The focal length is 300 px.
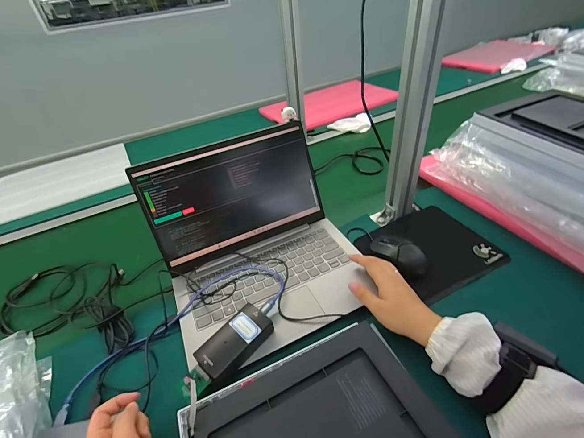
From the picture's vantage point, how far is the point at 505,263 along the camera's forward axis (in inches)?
20.20

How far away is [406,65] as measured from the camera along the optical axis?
45.0cm

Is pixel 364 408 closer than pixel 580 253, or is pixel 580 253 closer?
pixel 364 408

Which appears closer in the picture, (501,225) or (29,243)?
(501,225)

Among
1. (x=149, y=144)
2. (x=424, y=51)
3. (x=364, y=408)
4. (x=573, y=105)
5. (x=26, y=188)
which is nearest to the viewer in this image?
(x=364, y=408)

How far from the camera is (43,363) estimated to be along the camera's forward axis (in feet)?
1.464

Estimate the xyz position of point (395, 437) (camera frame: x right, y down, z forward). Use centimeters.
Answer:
(10.8, 22.7, 30.8)

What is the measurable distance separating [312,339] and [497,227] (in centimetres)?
43.5

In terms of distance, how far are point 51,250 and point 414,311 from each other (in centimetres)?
112.7

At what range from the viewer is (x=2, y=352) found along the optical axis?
0.389 metres

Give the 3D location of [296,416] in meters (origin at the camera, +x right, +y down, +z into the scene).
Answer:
(0.006, 0.224, 0.336)

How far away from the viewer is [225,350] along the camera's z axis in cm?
39.3

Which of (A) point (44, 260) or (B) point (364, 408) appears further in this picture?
(A) point (44, 260)

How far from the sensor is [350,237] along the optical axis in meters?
0.592

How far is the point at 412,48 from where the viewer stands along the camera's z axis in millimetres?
431

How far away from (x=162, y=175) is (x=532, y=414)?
57.0 cm

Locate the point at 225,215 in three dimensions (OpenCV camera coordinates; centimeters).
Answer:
(-12.5, -0.6, 56.2)

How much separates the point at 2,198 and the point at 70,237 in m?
0.209

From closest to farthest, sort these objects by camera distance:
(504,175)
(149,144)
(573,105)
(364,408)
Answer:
1. (364,408)
2. (504,175)
3. (573,105)
4. (149,144)

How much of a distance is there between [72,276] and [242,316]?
0.420 metres

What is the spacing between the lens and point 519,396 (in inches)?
11.85

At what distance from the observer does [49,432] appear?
0.378m

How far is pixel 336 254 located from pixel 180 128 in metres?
0.980
